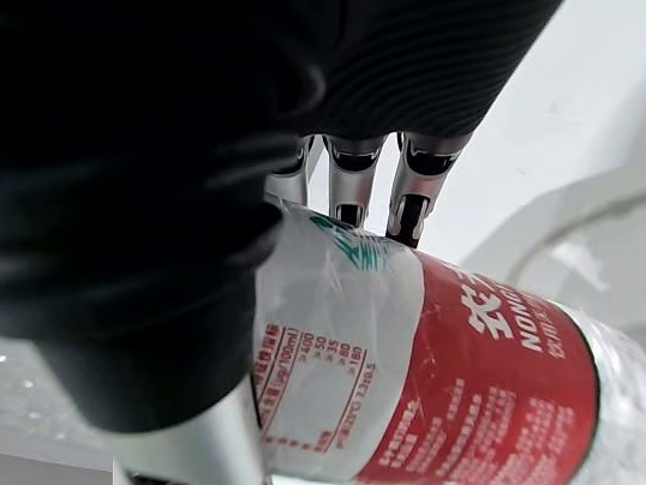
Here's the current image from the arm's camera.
### Estimate how far from the lens the surface at (544, 335) is. Report lengths in mm. Answer in JSON.
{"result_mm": 98}

### From this vantage point, how far off is the surface at (431, 448)? Report lengths in mm. Answer in JSON.
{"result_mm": 84}

### How far away from the viewer does the surface at (141, 291) sit? Report lengths in mm. Answer in JSON.
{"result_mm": 51}

### How much distance separates the camera from the surface at (169, 415)? Report lengths in mm. Answer in JSON.
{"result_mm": 61}

### please estimate depth for the surface at (546, 437)
Report lengths in mm. Answer in JSON.
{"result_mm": 89}

### Give me the range from the camera to the surface at (387, 412). Report lengths in mm. Answer in JSON.
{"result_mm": 81}

### Check: the surface at (537, 333) nearer than 50mm to camera? Answer in JSON.
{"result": false}

